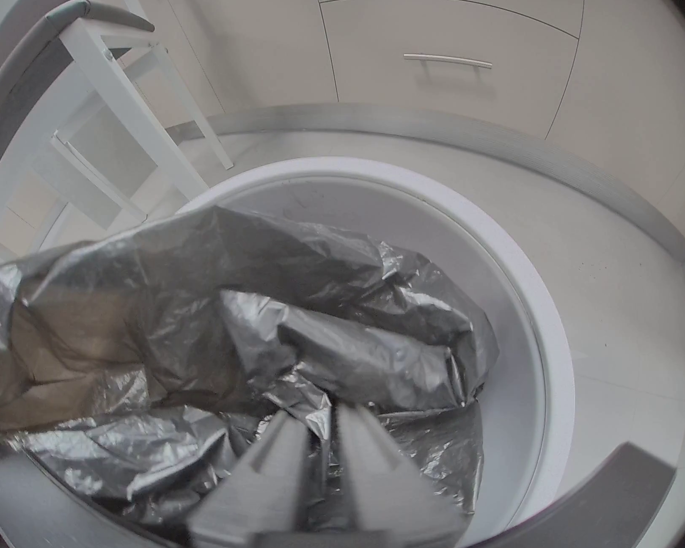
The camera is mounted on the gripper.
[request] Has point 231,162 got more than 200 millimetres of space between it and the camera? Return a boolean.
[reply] True
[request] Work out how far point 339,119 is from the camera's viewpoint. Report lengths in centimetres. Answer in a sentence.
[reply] Measured from the camera, point 339,119 is 52.7 centimetres away.
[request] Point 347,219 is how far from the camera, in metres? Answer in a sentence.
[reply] The estimated depth of point 347,219 from the camera is 0.130 metres.
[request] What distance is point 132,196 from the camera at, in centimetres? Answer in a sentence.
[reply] The z-distance from the camera to point 132,196 is 61.5 centimetres.
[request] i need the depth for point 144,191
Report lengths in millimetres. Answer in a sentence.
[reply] The camera sees point 144,191 at a depth of 605 millimetres.
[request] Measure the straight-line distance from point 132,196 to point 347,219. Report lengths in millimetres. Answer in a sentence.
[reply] Between point 132,196 and point 347,219, the distance is 1011 millimetres.
